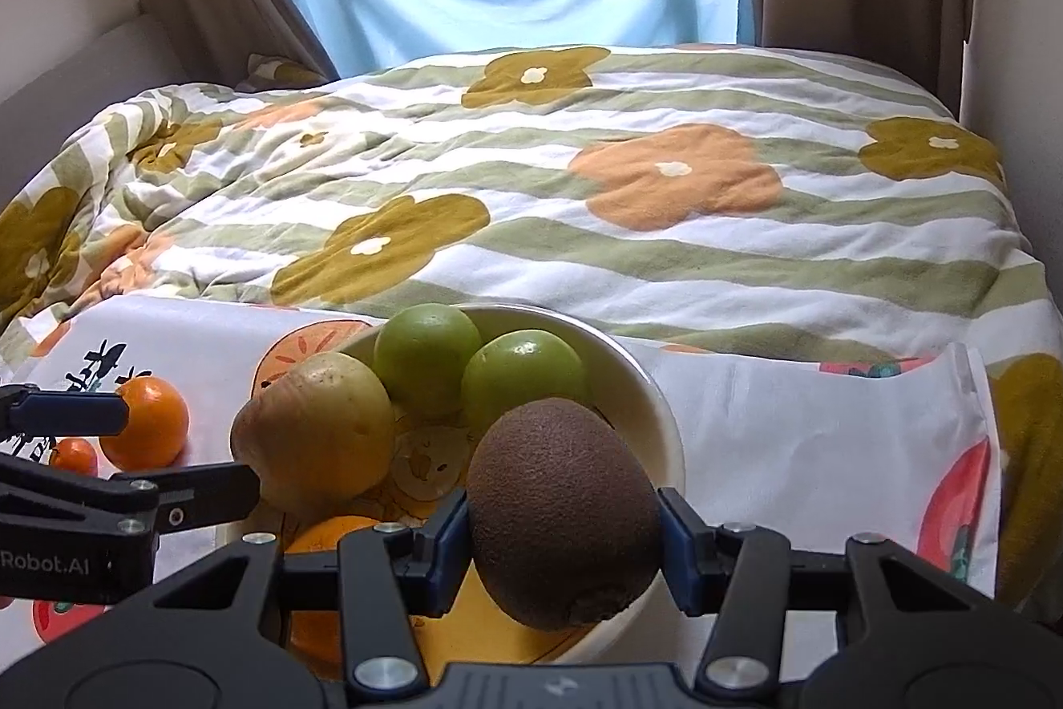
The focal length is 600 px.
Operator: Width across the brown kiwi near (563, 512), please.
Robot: 4.0cm
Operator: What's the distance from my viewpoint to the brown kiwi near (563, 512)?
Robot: 11.6cm
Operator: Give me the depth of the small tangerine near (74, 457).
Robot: 28.5cm
